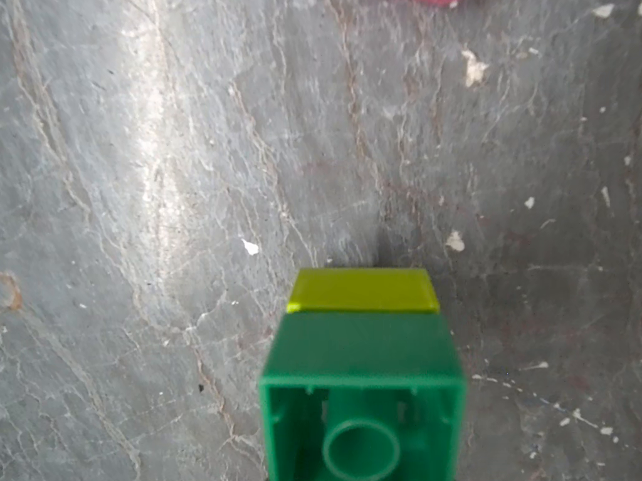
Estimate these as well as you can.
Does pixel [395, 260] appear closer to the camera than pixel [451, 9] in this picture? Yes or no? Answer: no
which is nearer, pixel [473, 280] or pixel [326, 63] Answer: pixel [326, 63]
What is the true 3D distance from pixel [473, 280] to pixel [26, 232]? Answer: 156 millimetres
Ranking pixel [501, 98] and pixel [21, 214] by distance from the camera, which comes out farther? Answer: pixel [21, 214]
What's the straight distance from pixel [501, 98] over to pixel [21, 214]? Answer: 161 millimetres
